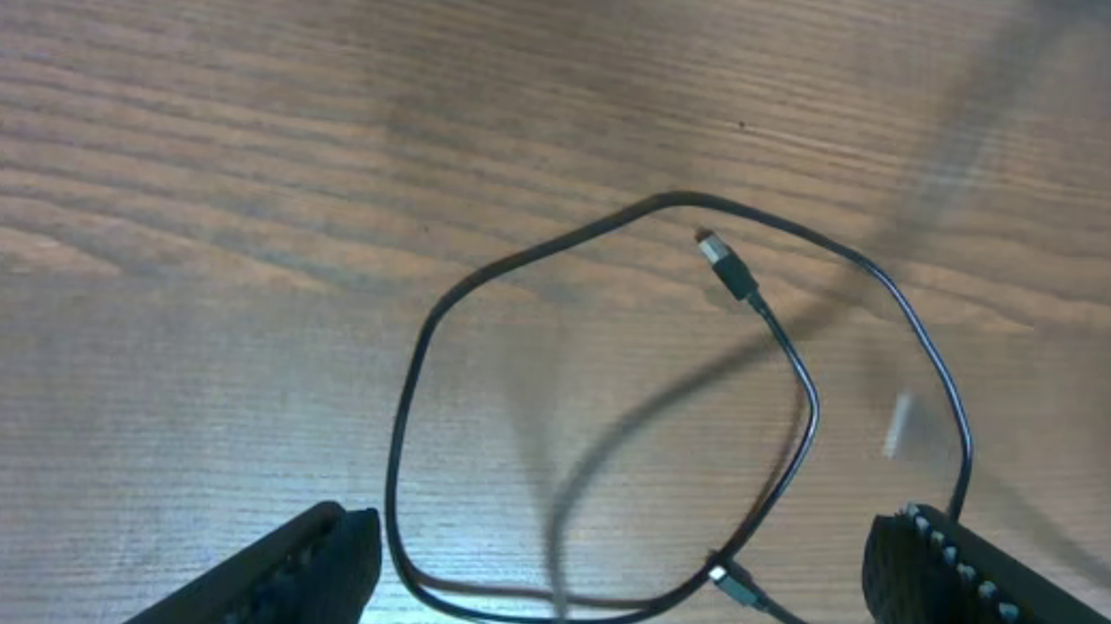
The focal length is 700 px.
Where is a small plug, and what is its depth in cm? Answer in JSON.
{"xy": [730, 266], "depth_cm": 33.8}
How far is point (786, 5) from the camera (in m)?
0.35
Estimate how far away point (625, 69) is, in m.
0.33
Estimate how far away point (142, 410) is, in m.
0.26
